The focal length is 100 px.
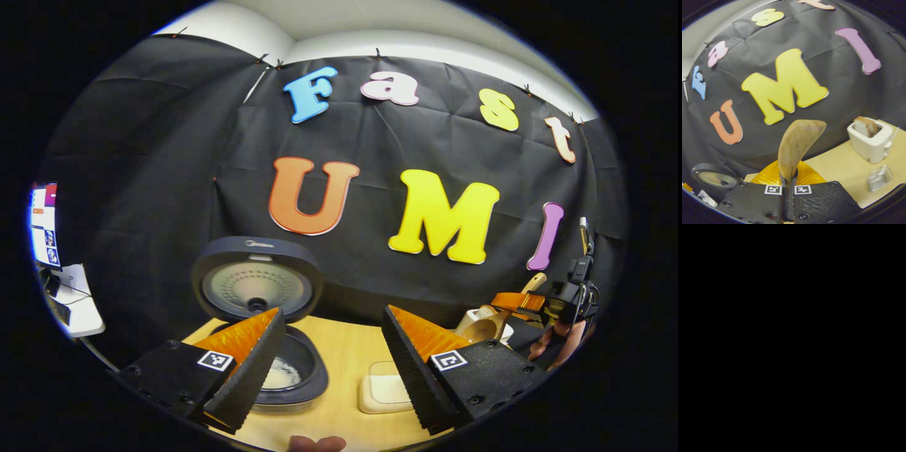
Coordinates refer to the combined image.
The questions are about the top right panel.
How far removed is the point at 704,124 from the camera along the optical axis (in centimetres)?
66.0

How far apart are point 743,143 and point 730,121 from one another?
0.644ft

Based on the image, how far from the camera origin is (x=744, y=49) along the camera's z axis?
1.423 feet

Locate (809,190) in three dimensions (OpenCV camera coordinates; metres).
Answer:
(0.014, 0.069, 0.057)

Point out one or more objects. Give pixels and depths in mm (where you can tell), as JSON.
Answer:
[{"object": "counter", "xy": [844, 167], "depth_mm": 388}, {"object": "small clear container", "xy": [879, 177]}, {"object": "rice cooker", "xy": [715, 178]}, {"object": "wooden spoon", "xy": [797, 146]}, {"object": "white toaster", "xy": [871, 144], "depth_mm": 286}]

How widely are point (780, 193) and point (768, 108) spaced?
48.2 cm

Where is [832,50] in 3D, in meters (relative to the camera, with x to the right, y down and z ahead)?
(0.181, -0.322, 0.364)

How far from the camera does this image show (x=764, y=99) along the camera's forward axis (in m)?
0.496

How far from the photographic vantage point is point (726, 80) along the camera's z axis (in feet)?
1.682

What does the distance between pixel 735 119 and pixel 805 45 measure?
622 millimetres

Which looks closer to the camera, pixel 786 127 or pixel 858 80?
pixel 858 80

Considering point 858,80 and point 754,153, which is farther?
point 754,153

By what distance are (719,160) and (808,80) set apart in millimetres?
1135

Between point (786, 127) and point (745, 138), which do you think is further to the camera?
point (745, 138)

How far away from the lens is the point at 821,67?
401mm

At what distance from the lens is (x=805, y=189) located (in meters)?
0.057

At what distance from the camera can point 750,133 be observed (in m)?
0.577

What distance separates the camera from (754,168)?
0.692 meters
